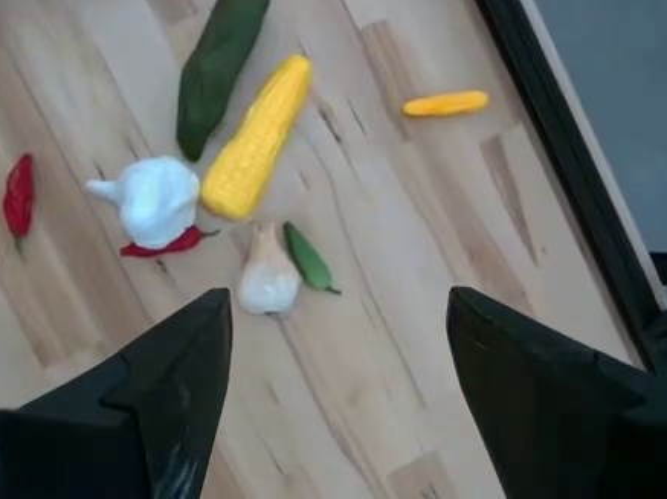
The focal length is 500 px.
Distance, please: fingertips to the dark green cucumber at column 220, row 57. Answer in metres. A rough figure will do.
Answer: 0.26 m
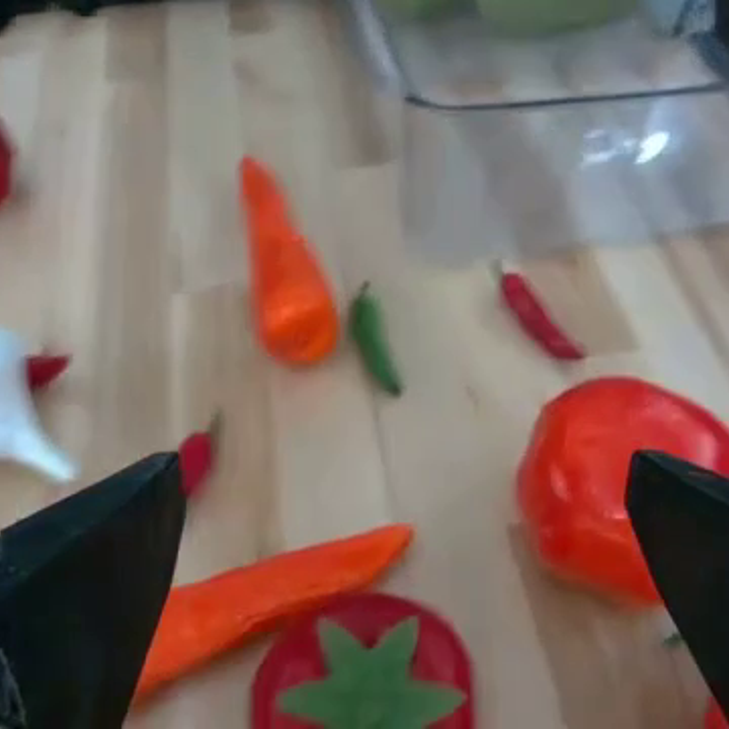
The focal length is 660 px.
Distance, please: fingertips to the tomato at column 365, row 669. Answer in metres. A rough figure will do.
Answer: 0.09 m
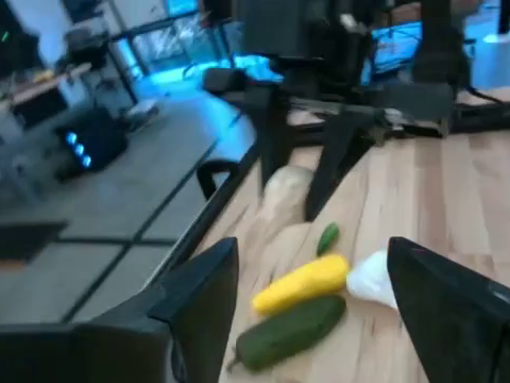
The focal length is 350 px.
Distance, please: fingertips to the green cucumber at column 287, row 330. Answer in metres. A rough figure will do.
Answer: 0.26 m
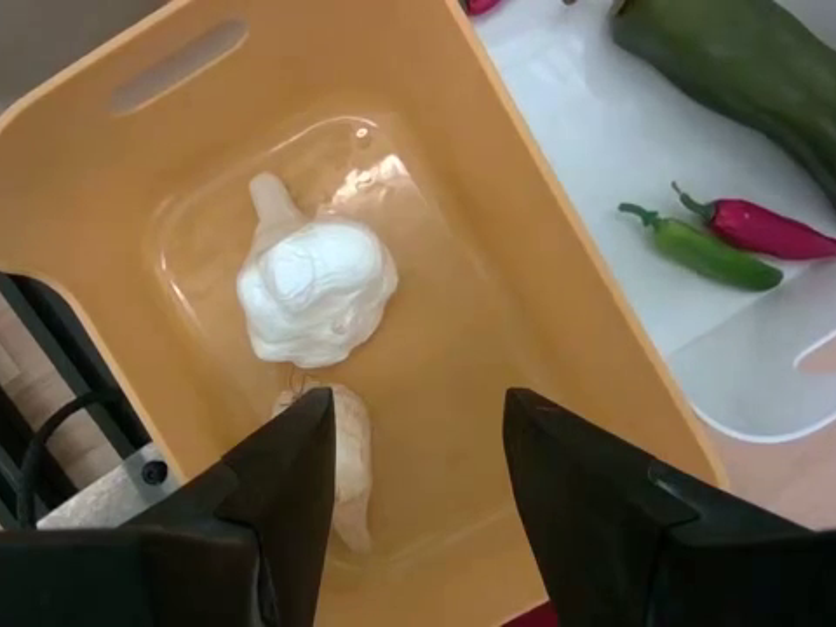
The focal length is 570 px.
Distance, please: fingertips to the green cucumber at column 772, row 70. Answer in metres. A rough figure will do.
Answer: 0.17 m
